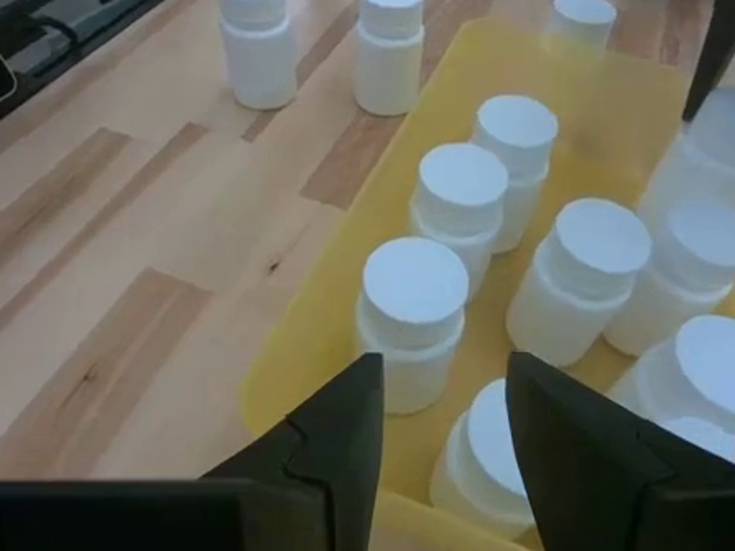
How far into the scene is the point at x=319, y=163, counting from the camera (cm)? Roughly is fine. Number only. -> 31
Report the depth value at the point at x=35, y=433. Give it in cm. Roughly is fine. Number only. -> 22
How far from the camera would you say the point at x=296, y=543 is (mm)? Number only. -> 48
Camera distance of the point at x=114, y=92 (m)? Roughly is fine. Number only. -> 0.34
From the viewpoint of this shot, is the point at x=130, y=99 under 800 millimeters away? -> Yes.
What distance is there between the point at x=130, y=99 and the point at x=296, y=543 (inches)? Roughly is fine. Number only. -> 14
